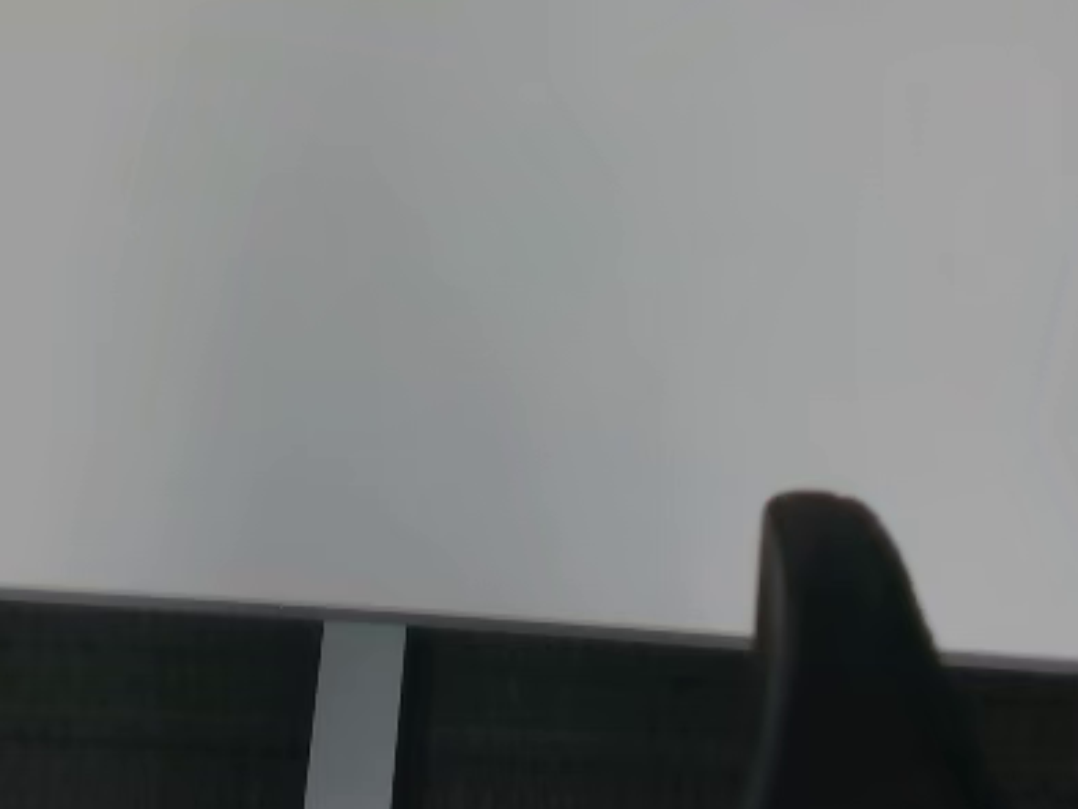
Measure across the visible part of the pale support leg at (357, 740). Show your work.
Actual size ≈ 6.5 cm
Edge pixels: (313, 737), (395, 744)
Size in the image = √((395 − 313)² + (744 − 737)²) = 82 px
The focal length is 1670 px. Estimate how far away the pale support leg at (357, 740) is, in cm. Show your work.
Distance = focal length × actual size ÷ size in the image = 1670 × 6.5 ÷ 82 = 132.4 cm
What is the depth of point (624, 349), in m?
0.506
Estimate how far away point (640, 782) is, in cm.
131.8
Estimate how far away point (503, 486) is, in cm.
48.8
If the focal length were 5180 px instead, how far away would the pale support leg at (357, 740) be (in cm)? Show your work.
Distance = focal length × actual size ÷ size in the image = 5180 × 6.5 ÷ 82 = 410.6 cm
